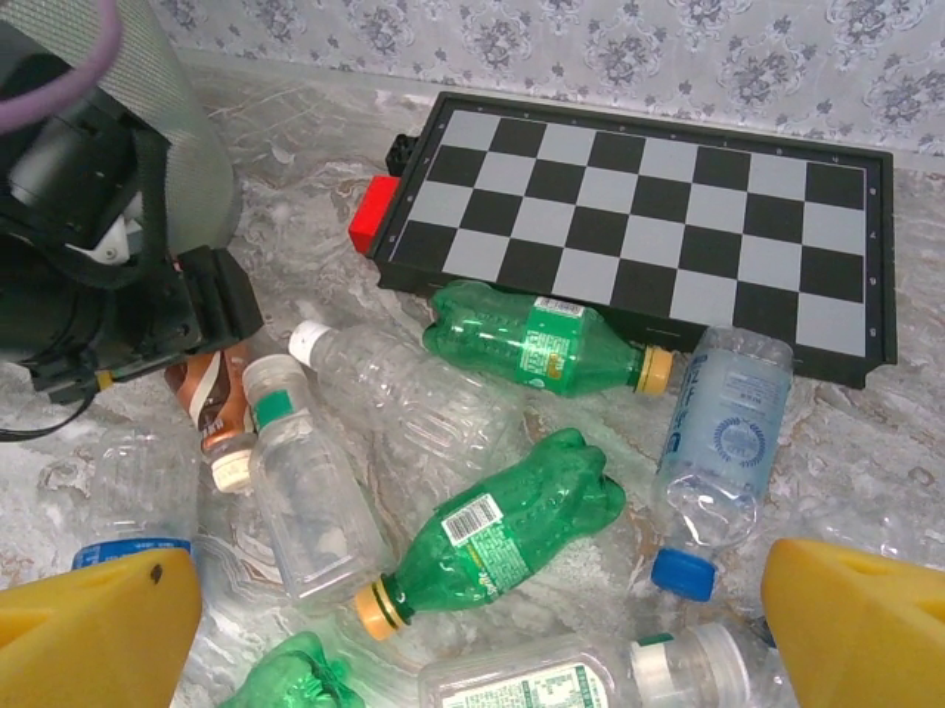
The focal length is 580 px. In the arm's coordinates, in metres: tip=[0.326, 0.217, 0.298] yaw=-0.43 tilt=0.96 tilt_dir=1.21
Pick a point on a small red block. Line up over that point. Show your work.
Small red block: at (377, 220)
Going straight down, the gripper lands at: (524, 645)
Offset right in the image: about -0.097 m
Offset up in the image: about 0.299 m
Image right, in the arm's axes = (cos(yaw), sin(yaw)) = (cos(-0.43), sin(-0.43)) = (0.909, -0.417)
Image up, in the arm's axes = (-sin(yaw), cos(yaw)) = (0.417, 0.909)
Move = offset right * image right + offset up * image up = -0.097 * (0.909, -0.417) + 0.299 * (0.417, 0.909) = (0.037, 0.312) m
New position = tip + move = (0.326, 0.217) + (0.037, 0.312) = (0.363, 0.529) m
Distance to move = sqrt(0.037^2 + 0.312^2) = 0.314 m
Lined up to begin with (within 0.02 m)? 0.314 >= 0.02, so no
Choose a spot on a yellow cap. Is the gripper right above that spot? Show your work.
Yellow cap: at (378, 608)
Going straight down, the gripper lands at: (524, 645)
Offset right in the image: about -0.078 m
Offset up in the image: about 0.019 m
Image right, in the arm's axes = (cos(yaw), sin(yaw)) = (cos(-0.43), sin(-0.43)) = (0.909, -0.417)
Image up, in the arm's axes = (-sin(yaw), cos(yaw)) = (0.417, 0.909)
Move = offset right * image right + offset up * image up = -0.078 * (0.909, -0.417) + 0.019 * (0.417, 0.909) = (-0.063, 0.050) m
New position = tip + move = (0.326, 0.217) + (-0.063, 0.050) = (0.263, 0.267) m
Distance to move = sqrt((-0.063)^2 + 0.050^2) = 0.080 m
Lined up (within 0.02 m)? 0.080 >= 0.02, so no
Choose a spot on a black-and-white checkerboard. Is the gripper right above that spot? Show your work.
Black-and-white checkerboard: at (635, 221)
Going straight down, the gripper lands at: (524, 645)
Offset right in the image: about 0.096 m
Offset up in the image: about 0.272 m
Image right, in the arm's axes = (cos(yaw), sin(yaw)) = (cos(-0.43), sin(-0.43)) = (0.909, -0.417)
Image up, in the arm's axes = (-sin(yaw), cos(yaw)) = (0.417, 0.909)
Move = offset right * image right + offset up * image up = 0.096 * (0.909, -0.417) + 0.272 * (0.417, 0.909) = (0.201, 0.207) m
New position = tip + move = (0.326, 0.217) + (0.201, 0.207) = (0.527, 0.424) m
Distance to move = sqrt(0.201^2 + 0.207^2) = 0.289 m
Lined up (within 0.02 m)? 0.289 >= 0.02, so no
